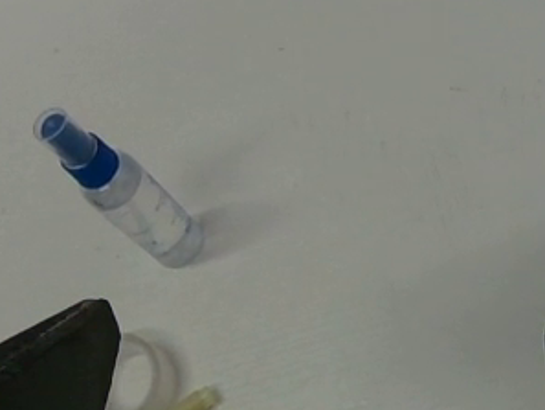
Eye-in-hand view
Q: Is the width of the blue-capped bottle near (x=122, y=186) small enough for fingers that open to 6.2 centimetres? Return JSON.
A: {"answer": true}
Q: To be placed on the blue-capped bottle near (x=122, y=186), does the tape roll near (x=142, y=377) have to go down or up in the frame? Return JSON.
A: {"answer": "up"}
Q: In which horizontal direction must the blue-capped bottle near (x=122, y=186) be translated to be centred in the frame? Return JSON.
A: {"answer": "right"}
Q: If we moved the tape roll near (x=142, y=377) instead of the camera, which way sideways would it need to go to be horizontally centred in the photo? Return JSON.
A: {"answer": "right"}
